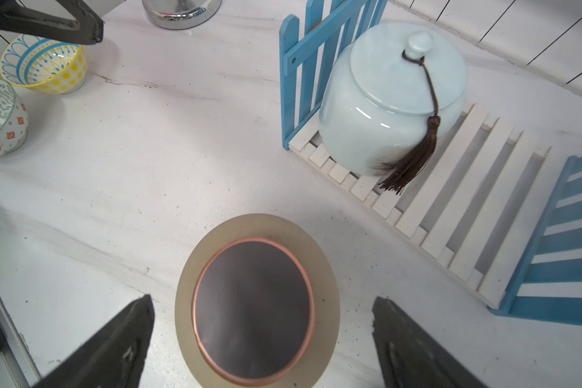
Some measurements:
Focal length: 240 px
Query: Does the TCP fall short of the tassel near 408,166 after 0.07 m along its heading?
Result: Yes
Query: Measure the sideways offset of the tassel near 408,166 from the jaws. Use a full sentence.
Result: Relative to the jaws, the side-to-side position of the tassel near 408,166 is 13.8 cm right.
